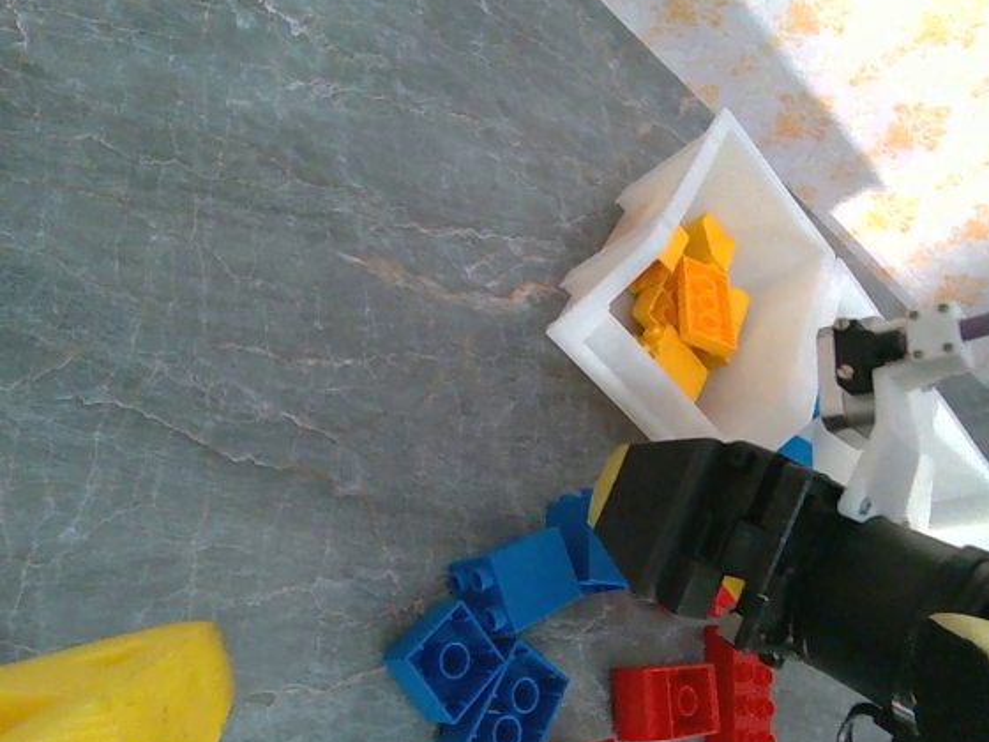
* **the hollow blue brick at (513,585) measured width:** 45 millimeters
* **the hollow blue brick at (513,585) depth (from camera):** 273 millimeters
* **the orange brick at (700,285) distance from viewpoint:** 411 millimeters
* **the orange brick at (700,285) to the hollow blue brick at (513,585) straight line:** 222 millimeters
